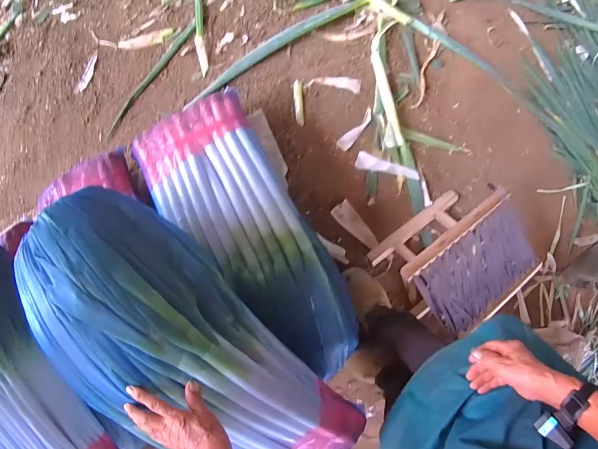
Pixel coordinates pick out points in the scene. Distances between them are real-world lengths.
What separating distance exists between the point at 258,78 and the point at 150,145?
34.7cm

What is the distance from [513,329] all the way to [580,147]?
0.830 m

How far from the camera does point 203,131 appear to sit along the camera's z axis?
0.745 metres

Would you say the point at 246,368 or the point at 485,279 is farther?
the point at 485,279

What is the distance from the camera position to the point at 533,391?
0.392 meters

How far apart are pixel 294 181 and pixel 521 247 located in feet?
1.946

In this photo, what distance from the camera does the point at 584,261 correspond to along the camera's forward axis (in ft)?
3.370

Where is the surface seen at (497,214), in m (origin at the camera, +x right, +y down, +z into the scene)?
(0.454, -0.026, 0.760)

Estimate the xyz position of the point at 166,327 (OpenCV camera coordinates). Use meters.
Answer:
(-0.180, 0.132, 0.453)

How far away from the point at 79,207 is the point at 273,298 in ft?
1.323

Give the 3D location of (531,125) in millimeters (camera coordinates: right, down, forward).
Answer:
(752, -340, 1011)

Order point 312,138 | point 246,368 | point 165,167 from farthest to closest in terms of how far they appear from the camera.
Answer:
point 312,138 > point 165,167 > point 246,368

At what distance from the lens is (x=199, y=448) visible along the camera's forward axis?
407mm

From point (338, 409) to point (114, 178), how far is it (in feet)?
2.142

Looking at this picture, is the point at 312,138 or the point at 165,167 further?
the point at 312,138

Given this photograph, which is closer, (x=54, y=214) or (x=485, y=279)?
(x=54, y=214)

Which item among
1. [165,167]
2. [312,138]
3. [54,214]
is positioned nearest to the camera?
[54,214]

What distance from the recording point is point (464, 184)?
3.249 ft

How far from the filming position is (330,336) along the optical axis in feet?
2.418

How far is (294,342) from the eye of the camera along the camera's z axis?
723 millimetres

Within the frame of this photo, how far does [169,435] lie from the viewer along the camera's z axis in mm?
428

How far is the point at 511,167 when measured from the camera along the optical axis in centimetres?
102.7

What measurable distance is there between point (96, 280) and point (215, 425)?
9.56 inches
